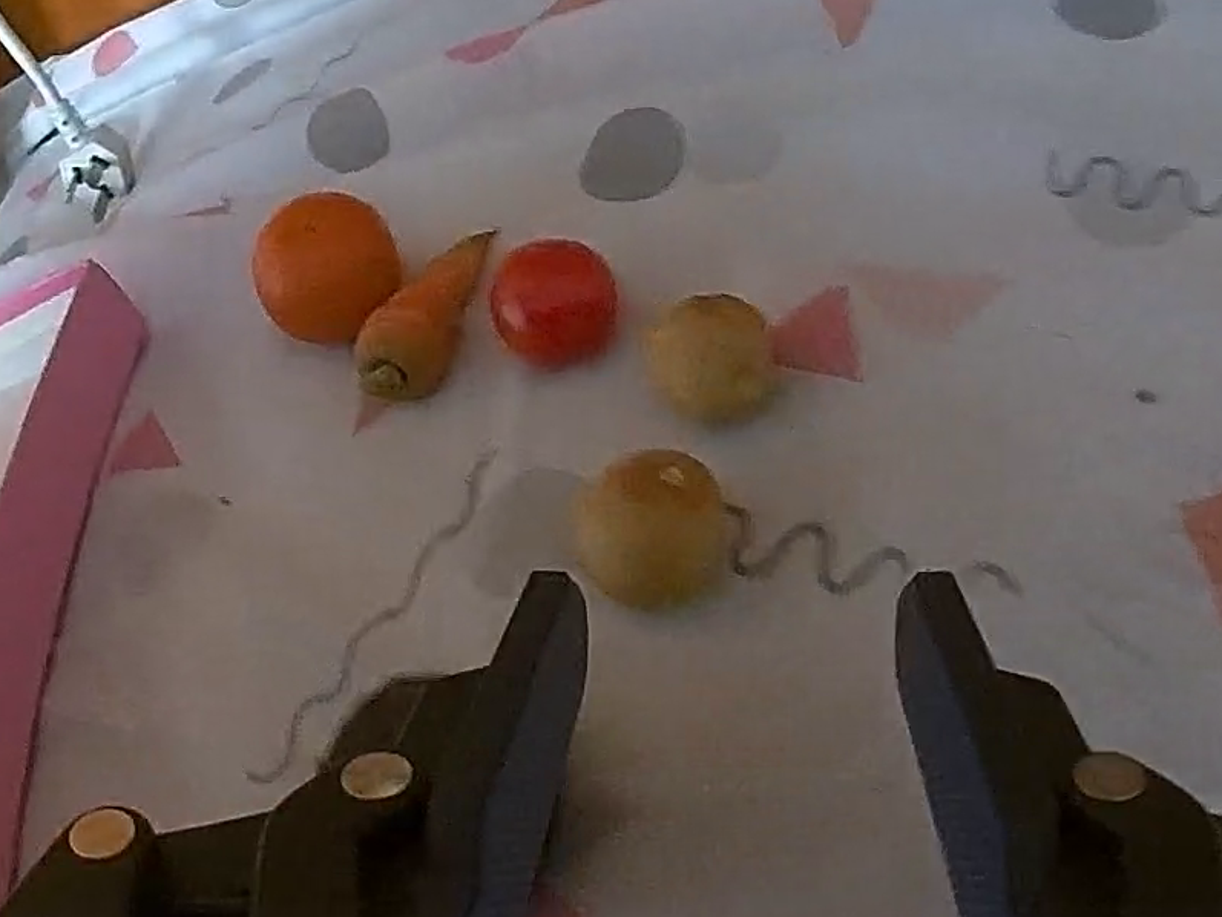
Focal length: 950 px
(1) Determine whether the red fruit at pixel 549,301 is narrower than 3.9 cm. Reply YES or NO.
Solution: YES
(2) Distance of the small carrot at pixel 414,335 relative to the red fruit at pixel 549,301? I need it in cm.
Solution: 3.6 cm
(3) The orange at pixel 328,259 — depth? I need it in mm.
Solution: 216 mm
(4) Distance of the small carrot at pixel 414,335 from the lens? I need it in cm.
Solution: 20.8 cm
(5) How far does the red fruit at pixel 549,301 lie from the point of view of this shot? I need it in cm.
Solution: 19.9 cm
